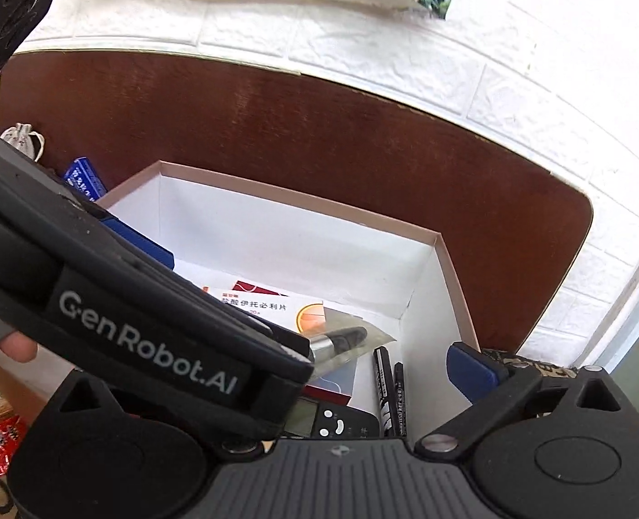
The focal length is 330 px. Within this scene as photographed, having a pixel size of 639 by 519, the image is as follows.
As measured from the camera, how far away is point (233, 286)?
373mm

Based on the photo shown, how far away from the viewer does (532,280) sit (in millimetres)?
354

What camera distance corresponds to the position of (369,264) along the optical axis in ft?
1.17

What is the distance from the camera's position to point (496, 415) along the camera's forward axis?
63 mm

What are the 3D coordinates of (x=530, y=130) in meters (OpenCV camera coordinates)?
(0.242, -0.151, 0.318)

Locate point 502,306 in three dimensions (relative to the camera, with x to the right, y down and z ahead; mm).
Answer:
(225, 58, 374)

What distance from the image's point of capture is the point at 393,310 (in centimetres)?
38.0

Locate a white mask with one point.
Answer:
[21,137]

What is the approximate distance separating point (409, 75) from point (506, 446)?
349 millimetres

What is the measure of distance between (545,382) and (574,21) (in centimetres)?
43.1

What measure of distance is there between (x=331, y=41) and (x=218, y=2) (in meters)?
0.14

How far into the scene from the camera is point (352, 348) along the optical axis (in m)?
0.27

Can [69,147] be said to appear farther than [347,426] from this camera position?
Yes

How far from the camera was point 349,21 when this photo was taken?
285mm

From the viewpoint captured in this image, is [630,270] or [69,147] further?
[630,270]

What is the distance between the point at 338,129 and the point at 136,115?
22.6cm

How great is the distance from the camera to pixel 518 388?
0.07 meters

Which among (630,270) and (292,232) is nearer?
(292,232)
